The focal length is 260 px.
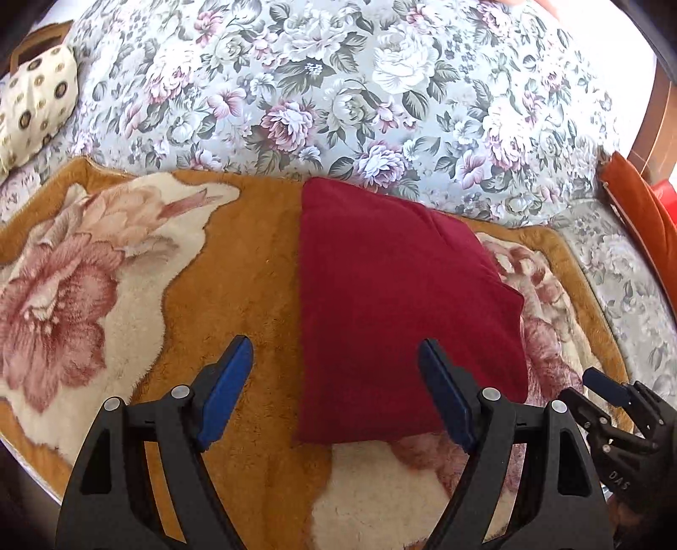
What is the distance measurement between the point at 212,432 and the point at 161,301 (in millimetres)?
176

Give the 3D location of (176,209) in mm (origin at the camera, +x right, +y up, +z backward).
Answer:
(-205, 87, -283)

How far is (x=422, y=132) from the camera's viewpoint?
1.116 feet

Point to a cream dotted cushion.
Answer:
(36,106)

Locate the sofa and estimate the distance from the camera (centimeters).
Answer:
(339, 85), 30.8 centimeters

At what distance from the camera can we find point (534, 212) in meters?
0.388

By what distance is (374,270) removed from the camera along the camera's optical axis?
197mm

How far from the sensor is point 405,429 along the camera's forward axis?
141 mm

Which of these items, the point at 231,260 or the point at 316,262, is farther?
the point at 231,260

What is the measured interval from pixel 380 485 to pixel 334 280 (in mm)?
154

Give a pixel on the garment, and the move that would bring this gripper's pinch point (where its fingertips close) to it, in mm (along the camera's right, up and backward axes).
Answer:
(398, 313), offset (43, 10, -42)

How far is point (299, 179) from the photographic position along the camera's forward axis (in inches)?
14.90

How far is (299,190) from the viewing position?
0.359 m

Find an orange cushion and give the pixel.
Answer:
[643, 220]

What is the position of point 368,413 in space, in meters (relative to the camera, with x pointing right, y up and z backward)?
(0.020, -0.082, -0.140)

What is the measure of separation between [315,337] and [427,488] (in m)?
0.143

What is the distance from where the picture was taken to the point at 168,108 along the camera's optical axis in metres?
0.296

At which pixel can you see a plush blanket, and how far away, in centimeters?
(237,262), 24.5 centimeters

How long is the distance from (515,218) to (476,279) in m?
0.324

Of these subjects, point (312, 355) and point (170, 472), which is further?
point (312, 355)

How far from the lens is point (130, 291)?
190mm

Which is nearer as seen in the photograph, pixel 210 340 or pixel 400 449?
pixel 400 449
